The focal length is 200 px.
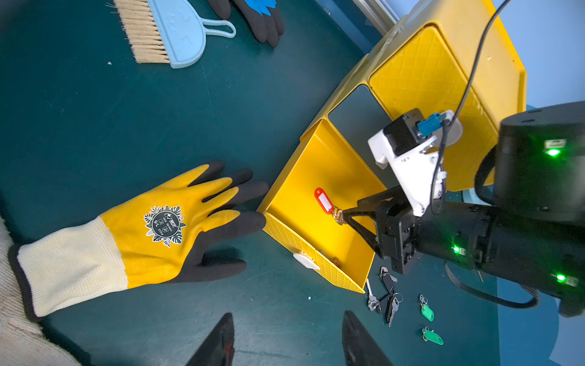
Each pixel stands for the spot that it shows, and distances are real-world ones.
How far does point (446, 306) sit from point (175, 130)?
0.644 m

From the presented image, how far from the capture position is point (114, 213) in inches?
8.09

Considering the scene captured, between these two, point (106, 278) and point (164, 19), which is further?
point (164, 19)

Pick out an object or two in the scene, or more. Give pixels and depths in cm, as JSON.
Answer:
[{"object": "tabletop", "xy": [95, 110], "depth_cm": 23.1}, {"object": "yellow glove", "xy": [164, 221], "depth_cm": 22.1}]

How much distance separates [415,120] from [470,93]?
6.1cm

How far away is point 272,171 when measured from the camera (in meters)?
0.321

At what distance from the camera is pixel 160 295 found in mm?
229

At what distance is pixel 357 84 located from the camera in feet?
0.786

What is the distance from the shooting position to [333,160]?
36.6 cm

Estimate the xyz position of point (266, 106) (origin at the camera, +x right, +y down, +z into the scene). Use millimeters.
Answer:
(-37, -135, 337)

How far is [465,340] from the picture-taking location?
19.16 inches

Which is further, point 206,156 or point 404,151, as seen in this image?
point 206,156

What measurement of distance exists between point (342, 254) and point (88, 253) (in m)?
0.328

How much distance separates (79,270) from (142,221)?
0.062 m

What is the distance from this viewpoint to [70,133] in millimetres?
217

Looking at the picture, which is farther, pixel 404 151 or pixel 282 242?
pixel 282 242

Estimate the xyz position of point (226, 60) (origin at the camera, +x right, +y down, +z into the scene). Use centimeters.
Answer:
(-9.7, -19.6, 31.8)

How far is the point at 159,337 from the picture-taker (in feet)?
0.729
